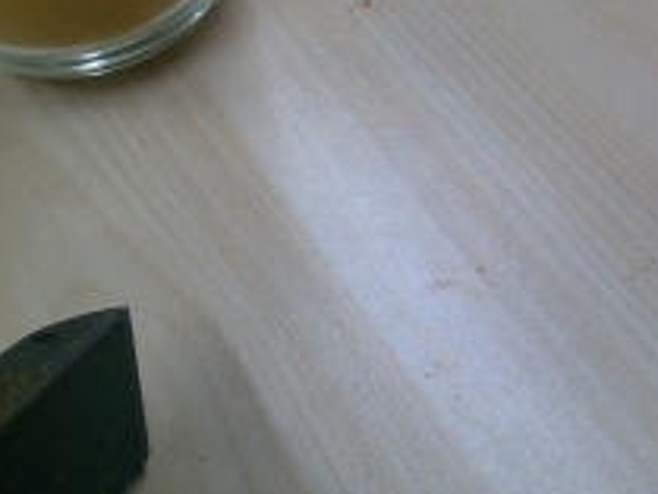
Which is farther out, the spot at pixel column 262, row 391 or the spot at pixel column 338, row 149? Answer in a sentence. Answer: That's the spot at pixel column 338, row 149.
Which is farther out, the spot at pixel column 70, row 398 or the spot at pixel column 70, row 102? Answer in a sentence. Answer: That's the spot at pixel column 70, row 102.
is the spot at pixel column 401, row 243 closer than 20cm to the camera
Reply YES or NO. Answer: YES
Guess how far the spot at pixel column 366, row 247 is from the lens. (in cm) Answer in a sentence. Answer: That's 13.6cm.
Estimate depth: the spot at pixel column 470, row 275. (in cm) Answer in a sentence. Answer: It's about 13.0cm away.
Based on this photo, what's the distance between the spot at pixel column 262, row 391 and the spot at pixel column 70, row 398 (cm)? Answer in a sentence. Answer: I get 4.8cm.
